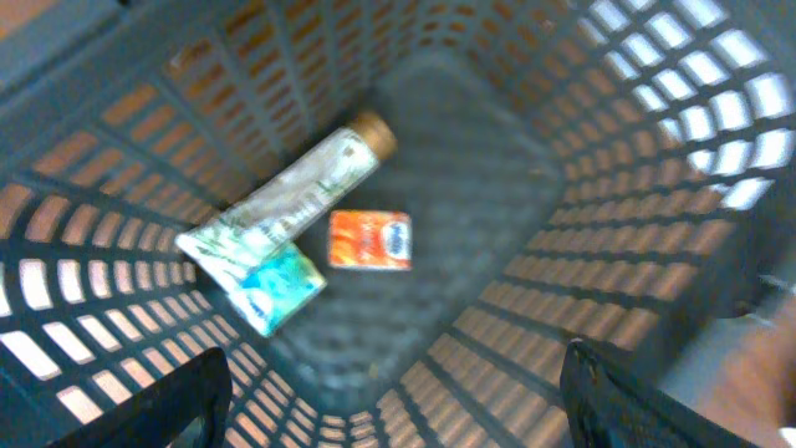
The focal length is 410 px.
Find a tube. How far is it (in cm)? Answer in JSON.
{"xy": [292, 187], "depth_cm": 36.8}
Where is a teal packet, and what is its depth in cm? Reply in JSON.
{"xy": [280, 283], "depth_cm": 36.4}
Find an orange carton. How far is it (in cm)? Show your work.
Pixel: (370, 239)
Opposite edges: (328, 240), (411, 240)
Span in the image = 411 - 328 = 83 px
Actual span ≈ 8.1 cm
Depth = focal length × actual span / span in the image = 410 × 8.1 / 83 = 40.0 cm
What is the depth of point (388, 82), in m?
0.423
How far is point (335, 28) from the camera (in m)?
0.284
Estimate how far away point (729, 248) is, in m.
0.211
